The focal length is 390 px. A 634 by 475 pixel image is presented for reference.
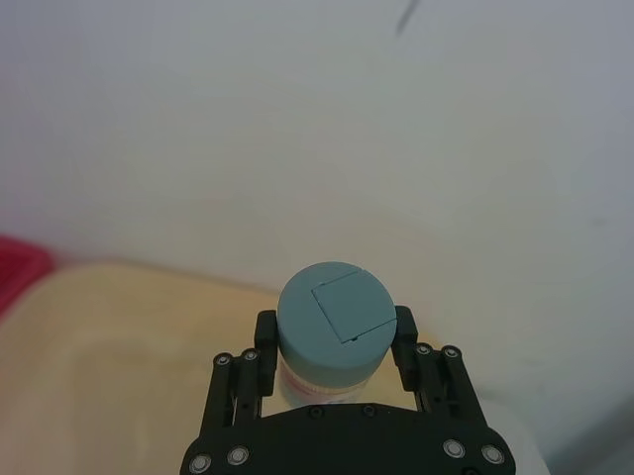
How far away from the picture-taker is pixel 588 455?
494mm

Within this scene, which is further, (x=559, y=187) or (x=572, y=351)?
(x=572, y=351)

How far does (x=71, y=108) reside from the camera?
0.262 m

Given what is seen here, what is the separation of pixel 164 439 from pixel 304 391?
18.6cm

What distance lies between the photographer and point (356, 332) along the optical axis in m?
0.150

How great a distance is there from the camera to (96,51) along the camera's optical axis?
0.786ft

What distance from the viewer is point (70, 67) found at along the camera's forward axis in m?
0.246

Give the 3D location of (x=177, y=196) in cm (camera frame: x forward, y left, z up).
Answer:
(29.9, 10.9, 3.2)

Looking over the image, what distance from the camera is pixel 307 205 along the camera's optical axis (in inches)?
11.81

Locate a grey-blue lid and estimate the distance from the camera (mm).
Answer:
[332, 317], 153 mm

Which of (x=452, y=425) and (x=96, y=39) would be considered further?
(x=96, y=39)

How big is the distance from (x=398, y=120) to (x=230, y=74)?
113 millimetres

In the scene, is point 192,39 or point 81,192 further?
point 81,192

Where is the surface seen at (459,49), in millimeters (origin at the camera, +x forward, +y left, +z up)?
(233, -85, 113)

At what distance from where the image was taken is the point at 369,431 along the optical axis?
0.103 meters

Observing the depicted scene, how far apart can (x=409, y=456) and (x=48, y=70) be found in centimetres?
29.7

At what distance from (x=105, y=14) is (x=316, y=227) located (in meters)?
0.194

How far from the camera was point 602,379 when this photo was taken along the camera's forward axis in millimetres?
422
